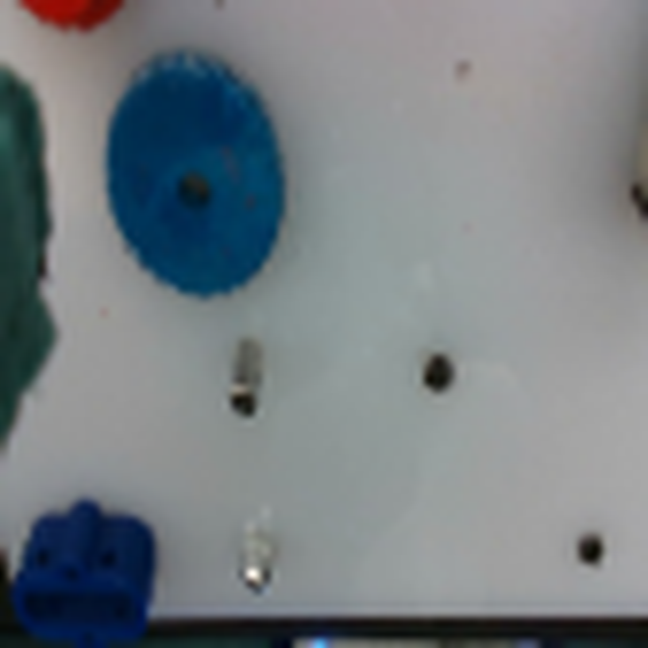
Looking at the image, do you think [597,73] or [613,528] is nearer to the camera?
[597,73]

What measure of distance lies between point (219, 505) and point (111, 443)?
0.06m

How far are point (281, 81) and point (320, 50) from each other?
0.02 meters

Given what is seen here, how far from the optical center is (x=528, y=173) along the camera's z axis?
21.4cm

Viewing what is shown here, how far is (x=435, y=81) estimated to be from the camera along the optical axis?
20.5cm

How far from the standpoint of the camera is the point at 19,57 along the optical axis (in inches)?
8.38

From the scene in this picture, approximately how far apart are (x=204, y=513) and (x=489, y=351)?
6.41 inches

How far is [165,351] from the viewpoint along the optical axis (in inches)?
10.17

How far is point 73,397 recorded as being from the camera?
274mm

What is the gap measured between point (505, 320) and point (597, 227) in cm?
5.3

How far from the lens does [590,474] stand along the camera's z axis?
0.26 metres

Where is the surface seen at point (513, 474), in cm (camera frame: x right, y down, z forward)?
(8.8, 7.1, 26.5)

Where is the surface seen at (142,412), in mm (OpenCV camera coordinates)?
(-89, 42, 272)

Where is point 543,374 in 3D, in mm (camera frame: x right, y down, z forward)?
(94, 21, 245)

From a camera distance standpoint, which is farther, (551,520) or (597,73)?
(551,520)

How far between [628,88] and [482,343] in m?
0.12

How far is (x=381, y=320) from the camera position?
241 mm

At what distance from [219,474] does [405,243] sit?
14.2cm

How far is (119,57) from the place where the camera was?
8.30 inches

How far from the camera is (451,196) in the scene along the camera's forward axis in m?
0.22
